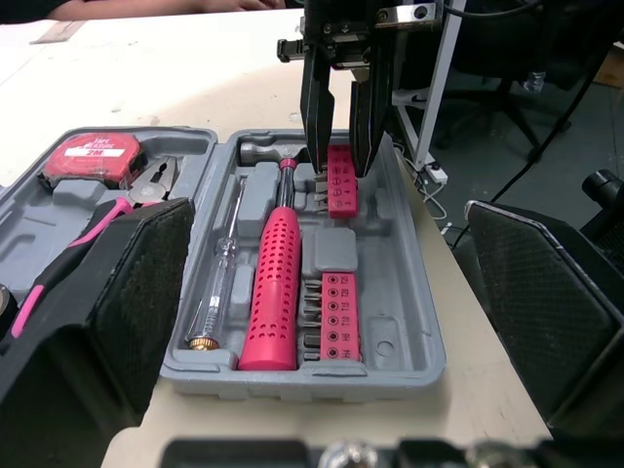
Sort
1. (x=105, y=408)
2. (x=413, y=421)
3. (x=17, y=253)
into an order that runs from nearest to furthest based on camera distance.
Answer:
(x=105, y=408) < (x=413, y=421) < (x=17, y=253)

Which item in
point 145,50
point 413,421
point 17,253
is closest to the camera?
point 413,421

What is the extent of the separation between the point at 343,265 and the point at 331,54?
0.120 m

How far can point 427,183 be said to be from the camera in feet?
4.232

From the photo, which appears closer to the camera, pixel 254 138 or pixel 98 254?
pixel 98 254

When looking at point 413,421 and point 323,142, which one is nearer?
point 413,421

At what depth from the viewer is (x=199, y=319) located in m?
0.178

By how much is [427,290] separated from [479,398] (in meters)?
0.050

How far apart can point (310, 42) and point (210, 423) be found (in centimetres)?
19.9

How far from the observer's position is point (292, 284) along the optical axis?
0.610 feet

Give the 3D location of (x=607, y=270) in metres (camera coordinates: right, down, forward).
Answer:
(0.049, 0.006, 0.062)

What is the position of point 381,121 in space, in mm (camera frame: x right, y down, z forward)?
(39, -63, 213)

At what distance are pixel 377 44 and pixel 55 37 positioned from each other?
0.571 metres

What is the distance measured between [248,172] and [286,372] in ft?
0.484

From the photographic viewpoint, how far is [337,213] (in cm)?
21.1

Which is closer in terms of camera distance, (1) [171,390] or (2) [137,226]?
(2) [137,226]

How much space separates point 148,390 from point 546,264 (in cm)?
7.8

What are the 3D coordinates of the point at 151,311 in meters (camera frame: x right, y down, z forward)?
(-0.031, 0.015, 0.071)

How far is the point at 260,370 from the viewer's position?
0.153 meters

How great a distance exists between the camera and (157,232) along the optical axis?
0.075 m

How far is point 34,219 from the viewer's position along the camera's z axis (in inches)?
9.31

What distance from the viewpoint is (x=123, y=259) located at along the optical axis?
63mm

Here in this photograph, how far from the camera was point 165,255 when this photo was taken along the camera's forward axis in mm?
78
